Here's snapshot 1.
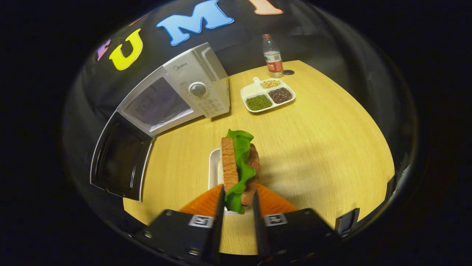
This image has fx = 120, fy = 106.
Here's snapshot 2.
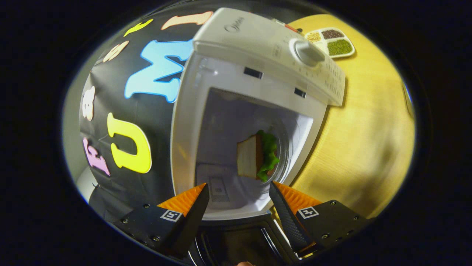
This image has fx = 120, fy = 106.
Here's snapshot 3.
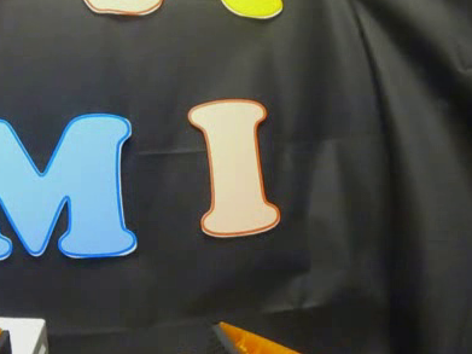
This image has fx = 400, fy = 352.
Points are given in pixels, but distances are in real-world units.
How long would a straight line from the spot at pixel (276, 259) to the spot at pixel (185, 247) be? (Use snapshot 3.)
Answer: Around 0.195 m.
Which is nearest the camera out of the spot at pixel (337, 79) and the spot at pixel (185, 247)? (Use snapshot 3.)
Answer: The spot at pixel (185, 247).
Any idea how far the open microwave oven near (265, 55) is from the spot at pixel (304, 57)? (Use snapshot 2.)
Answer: Around 0.048 m.
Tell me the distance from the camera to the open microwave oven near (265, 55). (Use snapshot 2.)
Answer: Around 0.079 m.
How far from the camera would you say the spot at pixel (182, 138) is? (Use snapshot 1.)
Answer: Around 0.386 m.
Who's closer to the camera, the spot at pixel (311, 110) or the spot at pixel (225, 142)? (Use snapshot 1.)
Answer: The spot at pixel (225, 142).
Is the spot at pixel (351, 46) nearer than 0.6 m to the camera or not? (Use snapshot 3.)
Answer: Nope.
